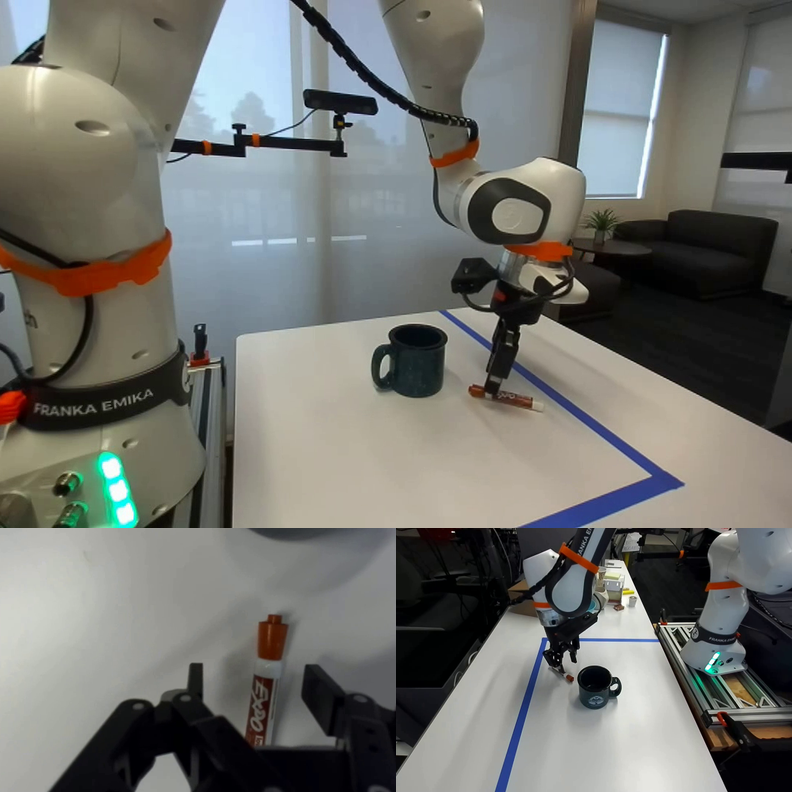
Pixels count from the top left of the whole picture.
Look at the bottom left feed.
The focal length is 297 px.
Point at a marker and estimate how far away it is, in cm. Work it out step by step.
Pixel: (266, 674)
Edge pixels: (253, 679), (280, 682)
Size in pixels = √((280 − 253)² + (682 − 679)²) = 27 px
Physical size ≈ 1.7 cm
Distance from the camera = focal length × physical size / size in pixels = 297 × 1.7 / 27 = 18.7 cm
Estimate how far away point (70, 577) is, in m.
0.197
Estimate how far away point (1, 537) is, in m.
0.193
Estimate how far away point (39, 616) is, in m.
0.201
